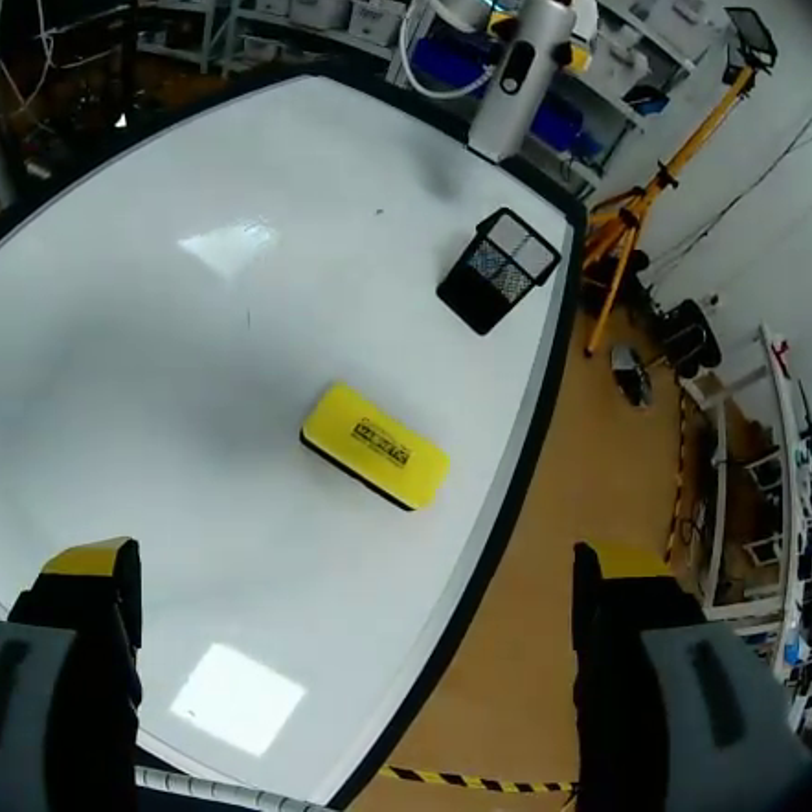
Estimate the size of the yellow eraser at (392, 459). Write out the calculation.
True span: about 10.8 cm
Endpoints: (316, 408), (436, 489)
Span in pixels = sqrt((436 - 316)^2 + (489 - 408)^2) = 145 px
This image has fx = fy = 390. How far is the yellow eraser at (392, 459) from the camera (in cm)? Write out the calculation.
Depth = focal length * true span / span in pixels = 390 * 10.8 / 145 = 29.0 cm
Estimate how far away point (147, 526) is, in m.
0.23
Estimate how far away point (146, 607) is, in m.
0.20
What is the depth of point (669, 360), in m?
1.36
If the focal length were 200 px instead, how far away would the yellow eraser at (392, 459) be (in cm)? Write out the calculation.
Depth = focal length * true span / span in pixels = 200 * 10.8 / 145 = 14.9 cm
